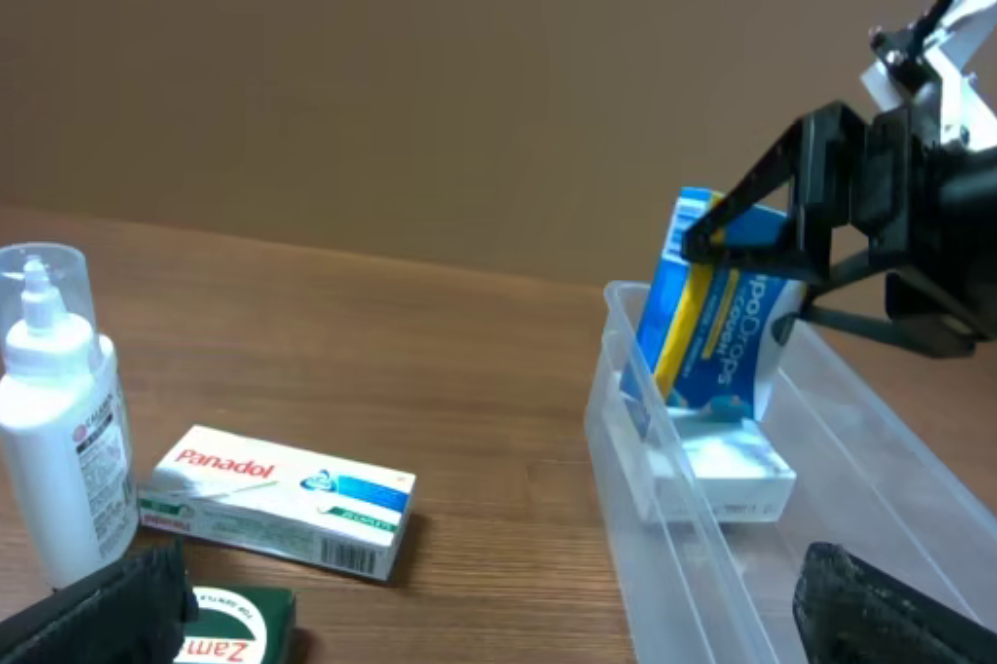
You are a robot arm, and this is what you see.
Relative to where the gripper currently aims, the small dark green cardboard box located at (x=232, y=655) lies 0.093 m left and 0.123 m down.
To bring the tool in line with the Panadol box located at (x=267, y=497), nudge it left.
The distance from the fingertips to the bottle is 0.199 m.
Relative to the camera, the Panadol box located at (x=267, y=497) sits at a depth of 0.287 m.
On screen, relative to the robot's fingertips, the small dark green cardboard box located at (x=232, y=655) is lower.
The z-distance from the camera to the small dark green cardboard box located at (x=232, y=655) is 0.223 m.
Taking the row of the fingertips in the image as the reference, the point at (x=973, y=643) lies below it.
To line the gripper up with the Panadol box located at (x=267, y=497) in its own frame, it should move 0.104 m left and 0.114 m down.
